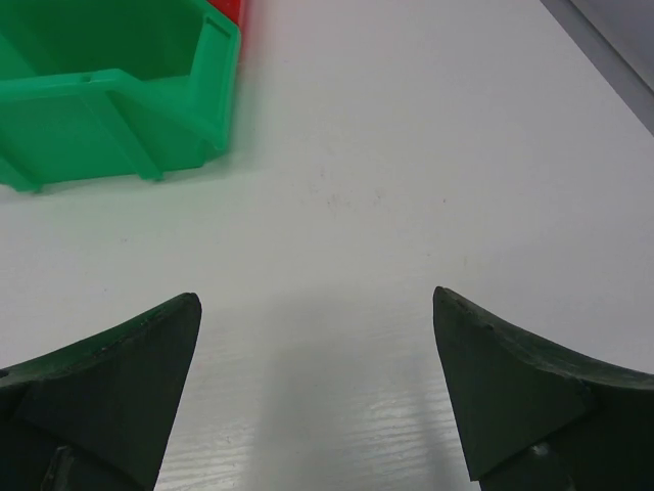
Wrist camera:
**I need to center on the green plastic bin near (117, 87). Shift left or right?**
Left.

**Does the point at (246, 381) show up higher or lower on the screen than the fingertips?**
Lower.

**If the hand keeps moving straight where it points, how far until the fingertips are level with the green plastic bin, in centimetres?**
Roughly 11.9 centimeters.

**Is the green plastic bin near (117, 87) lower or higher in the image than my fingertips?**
Higher.

